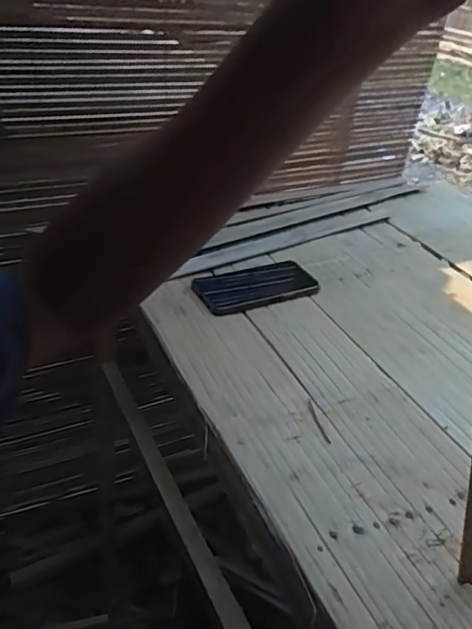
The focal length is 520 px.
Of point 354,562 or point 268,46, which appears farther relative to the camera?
point 354,562

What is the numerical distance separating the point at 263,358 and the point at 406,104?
0.70m

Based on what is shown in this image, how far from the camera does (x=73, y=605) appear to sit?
1082 mm

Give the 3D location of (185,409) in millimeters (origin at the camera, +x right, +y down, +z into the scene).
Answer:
(-117, 221, 1191)

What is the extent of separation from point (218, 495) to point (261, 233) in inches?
32.11

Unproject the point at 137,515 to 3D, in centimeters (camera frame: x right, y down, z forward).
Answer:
(-24.1, 49.4, 124.5)

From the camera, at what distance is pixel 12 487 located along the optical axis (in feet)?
3.61

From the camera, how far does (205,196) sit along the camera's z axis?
0.26 metres

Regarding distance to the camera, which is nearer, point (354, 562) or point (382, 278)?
point (354, 562)

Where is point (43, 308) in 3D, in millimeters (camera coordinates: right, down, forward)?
(-106, -3, 287)

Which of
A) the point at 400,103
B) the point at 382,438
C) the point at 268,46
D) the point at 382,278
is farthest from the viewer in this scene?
the point at 400,103

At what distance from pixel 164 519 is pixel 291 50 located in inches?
47.66

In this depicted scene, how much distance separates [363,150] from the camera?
1.04 metres

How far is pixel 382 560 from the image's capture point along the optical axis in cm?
39.7

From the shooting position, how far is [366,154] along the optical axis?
105.0 cm

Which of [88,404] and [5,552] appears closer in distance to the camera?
[88,404]

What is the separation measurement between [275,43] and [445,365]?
20.39 inches

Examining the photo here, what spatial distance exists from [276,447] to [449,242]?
1.847ft

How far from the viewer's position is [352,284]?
2.484 ft

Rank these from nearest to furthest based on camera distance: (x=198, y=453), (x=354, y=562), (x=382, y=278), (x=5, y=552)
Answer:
(x=354, y=562)
(x=382, y=278)
(x=5, y=552)
(x=198, y=453)

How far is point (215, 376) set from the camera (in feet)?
1.84

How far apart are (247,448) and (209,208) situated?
0.28 metres

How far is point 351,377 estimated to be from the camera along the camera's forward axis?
58.4cm
